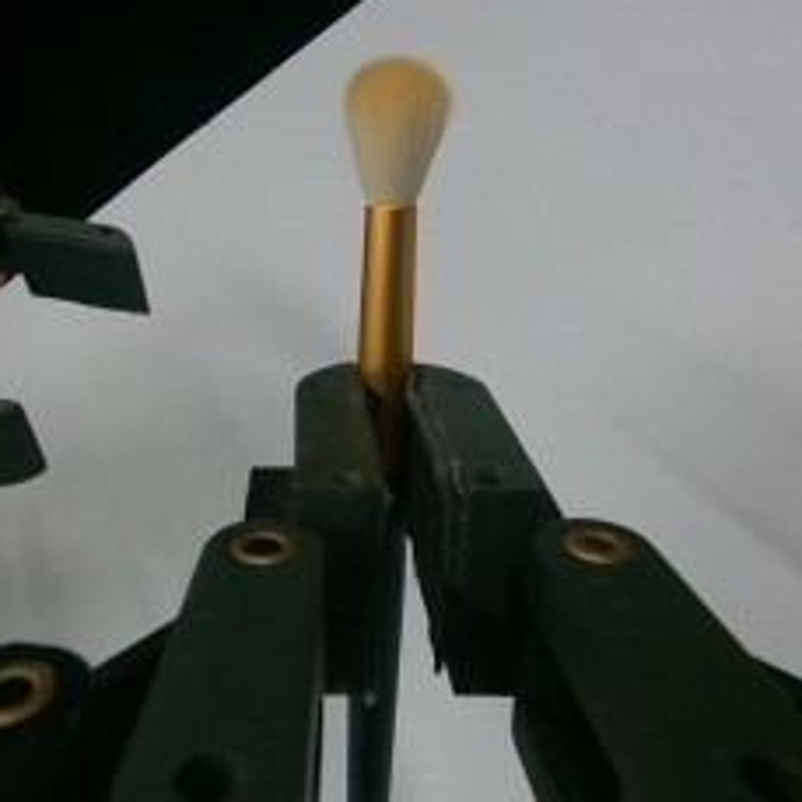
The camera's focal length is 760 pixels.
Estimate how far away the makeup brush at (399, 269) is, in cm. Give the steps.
Actual size ≈ 4.4 cm
Endpoints: (399, 57), (399, 471)
Apparent size = 471 − 57 = 414 px
Depth = focal length × actual size / apparent size = 760 × 4.4 / 414 = 8.1 cm
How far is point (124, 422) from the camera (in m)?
0.36
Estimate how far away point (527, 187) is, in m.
0.32
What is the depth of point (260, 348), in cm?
34.4
